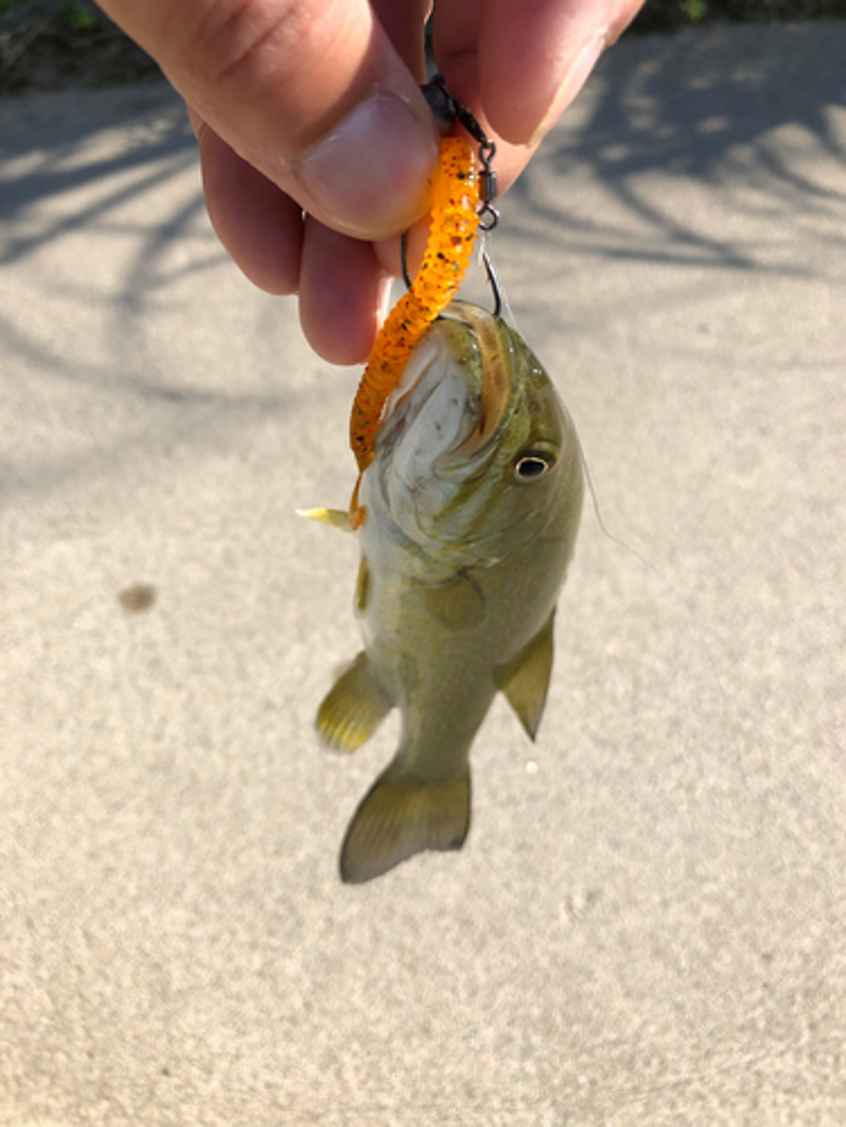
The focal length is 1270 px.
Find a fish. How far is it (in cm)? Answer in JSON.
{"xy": [454, 578], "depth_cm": 17.6}
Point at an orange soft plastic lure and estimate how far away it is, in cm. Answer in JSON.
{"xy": [418, 296], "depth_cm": 15.4}
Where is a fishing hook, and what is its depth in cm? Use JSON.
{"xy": [486, 176], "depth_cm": 16.0}
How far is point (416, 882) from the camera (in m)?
0.263
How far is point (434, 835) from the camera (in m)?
0.209
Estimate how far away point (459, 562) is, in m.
0.174
